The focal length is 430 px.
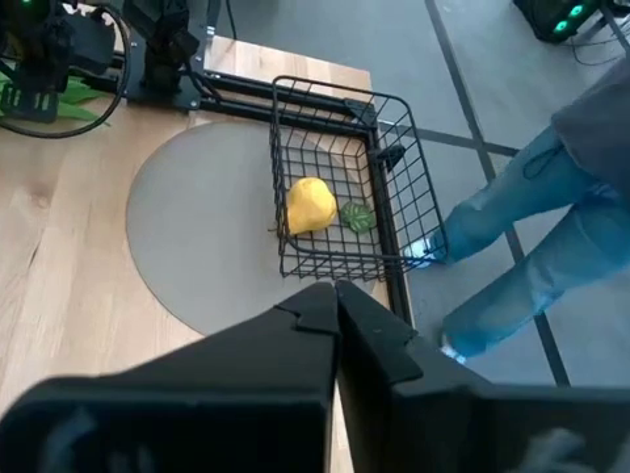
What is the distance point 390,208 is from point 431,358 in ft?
2.155

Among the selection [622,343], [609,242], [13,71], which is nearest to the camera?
[13,71]

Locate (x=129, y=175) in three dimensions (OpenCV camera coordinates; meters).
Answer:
(-0.266, -0.087, 0.579)

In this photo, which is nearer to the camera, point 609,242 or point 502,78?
point 609,242

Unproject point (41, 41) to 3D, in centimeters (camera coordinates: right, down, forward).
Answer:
(-29.8, -21.2, 42.7)

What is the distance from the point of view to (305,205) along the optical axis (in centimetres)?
59.1

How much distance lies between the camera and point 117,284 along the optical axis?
50.1 centimetres

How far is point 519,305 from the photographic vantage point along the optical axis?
4.417 feet

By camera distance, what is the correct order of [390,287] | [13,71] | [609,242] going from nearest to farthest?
[13,71]
[390,287]
[609,242]

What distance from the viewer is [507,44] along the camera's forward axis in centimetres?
306.7

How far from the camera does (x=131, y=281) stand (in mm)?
509

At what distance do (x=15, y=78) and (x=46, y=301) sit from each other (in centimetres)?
26.2

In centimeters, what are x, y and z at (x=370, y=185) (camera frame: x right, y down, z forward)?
(9.4, -8.7, 74.0)

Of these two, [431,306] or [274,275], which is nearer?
[274,275]

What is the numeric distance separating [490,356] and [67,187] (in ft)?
5.444

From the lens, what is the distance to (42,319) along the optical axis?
45.0cm

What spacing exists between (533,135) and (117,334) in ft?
8.934

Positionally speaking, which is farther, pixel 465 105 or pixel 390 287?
pixel 465 105

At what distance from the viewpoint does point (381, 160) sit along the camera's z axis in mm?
758

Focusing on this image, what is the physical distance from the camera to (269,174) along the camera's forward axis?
2.219 feet

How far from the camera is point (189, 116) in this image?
2.202 feet

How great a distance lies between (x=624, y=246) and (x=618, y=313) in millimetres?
1229

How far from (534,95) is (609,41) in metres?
1.313
